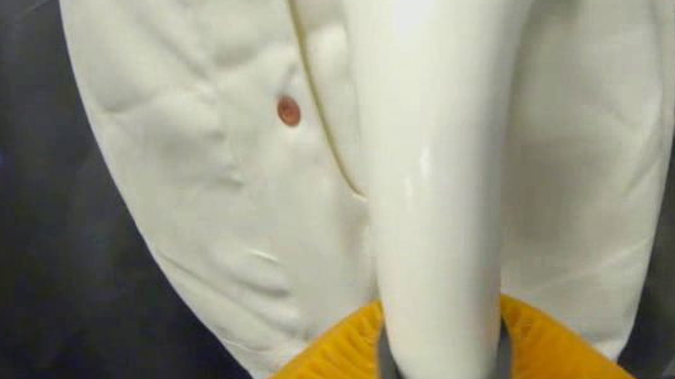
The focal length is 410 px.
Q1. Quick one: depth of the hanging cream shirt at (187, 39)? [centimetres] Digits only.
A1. 20.4

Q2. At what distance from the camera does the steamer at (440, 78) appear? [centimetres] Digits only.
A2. 9.6

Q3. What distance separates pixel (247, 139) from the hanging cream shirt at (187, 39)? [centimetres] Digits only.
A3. 7.1

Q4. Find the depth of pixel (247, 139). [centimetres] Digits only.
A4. 22.2

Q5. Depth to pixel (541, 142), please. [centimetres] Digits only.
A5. 16.3

